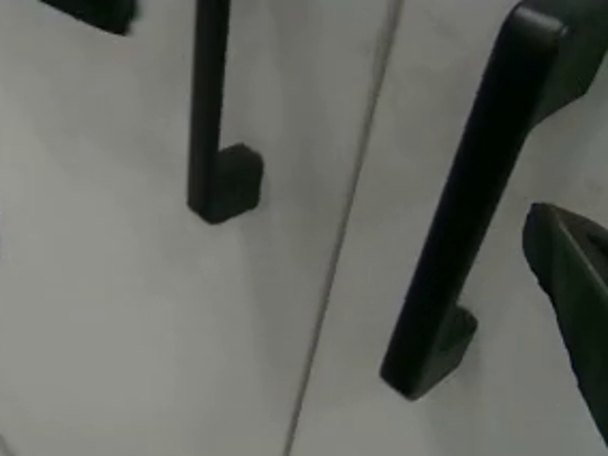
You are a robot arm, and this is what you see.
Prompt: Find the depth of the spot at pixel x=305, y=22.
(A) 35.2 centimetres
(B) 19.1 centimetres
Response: (B) 19.1 centimetres

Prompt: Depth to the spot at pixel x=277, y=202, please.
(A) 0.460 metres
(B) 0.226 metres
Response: (B) 0.226 metres

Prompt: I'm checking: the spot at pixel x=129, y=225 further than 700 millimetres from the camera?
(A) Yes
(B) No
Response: (B) No

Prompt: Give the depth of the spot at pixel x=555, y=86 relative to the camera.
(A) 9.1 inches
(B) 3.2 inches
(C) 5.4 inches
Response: (C) 5.4 inches

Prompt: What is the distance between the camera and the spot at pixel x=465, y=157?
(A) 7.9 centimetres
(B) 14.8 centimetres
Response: (B) 14.8 centimetres

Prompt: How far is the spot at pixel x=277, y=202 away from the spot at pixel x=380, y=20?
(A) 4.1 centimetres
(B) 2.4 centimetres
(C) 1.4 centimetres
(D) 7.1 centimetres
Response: (D) 7.1 centimetres

